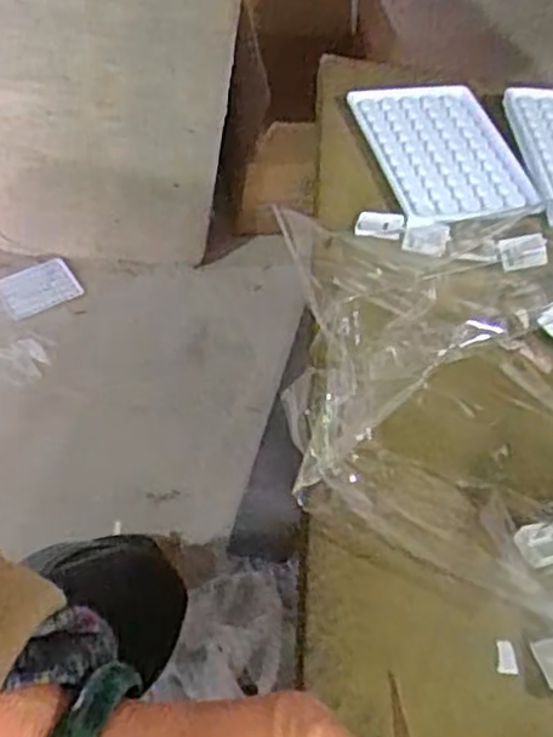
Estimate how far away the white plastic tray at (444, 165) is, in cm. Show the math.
Opposite edges: (348, 94), (540, 211)
Physical size ≈ 15.0 cm
Apparent size = √((540 - 348)² + (211 - 94)²) = 225 px
Focal length ≈ 810 px
Depth = focal length · physical size / apparent size = 810 · 15.0 / 225 = 54.0 cm
